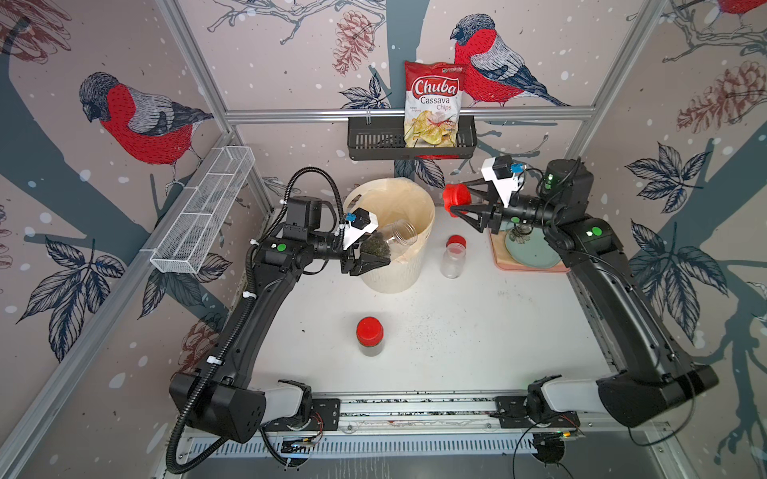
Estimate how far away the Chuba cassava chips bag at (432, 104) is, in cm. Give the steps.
Endpoints: (404, 104), (460, 104)
True span ≈ 17.1 cm
Span in pixels = 460 - 404 = 56 px
Focal length ≈ 290 px
Depth = focal length · true span / span in pixels = 290 · 17.1 / 56 = 88.6 cm
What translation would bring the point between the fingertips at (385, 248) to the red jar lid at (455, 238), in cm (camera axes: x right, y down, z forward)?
26.1, -1.1, 46.0
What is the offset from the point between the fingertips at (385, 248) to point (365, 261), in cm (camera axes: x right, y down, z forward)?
-3.8, 2.3, -7.2
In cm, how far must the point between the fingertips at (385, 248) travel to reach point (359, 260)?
9.2
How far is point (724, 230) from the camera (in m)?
0.610
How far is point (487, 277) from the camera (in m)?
1.017
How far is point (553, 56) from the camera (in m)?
0.855
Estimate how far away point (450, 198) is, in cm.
59.1
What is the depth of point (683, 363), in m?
0.392
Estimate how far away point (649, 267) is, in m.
0.785
